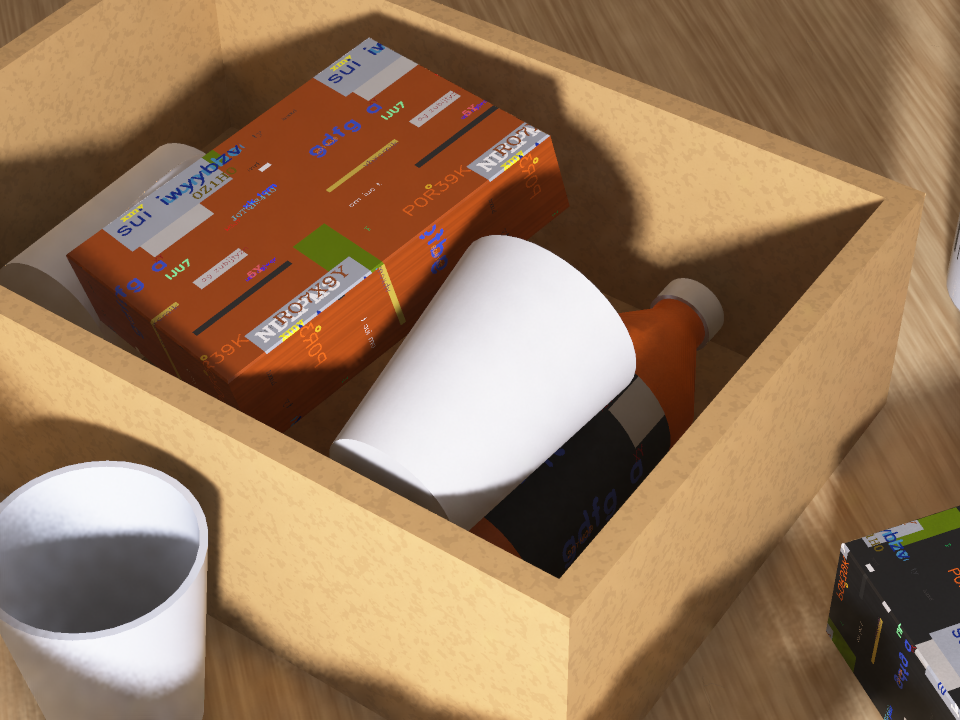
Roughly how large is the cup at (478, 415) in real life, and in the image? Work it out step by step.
Physical size ≈ 10.3 cm
Endpoints: (417, 504), (578, 272)
Size in the image = √((578 − 417)² + (504 − 272)²) = 282 px
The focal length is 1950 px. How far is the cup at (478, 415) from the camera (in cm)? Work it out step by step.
Depth = focal length × physical size / size in the image = 1950 × 10.3 / 282 = 71.2 cm
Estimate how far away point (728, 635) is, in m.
0.772
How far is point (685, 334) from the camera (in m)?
0.822
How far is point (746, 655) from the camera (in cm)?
76.5
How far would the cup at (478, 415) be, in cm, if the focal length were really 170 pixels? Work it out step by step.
Depth = focal length × physical size / size in the image = 170 × 10.3 / 282 = 6.2 cm
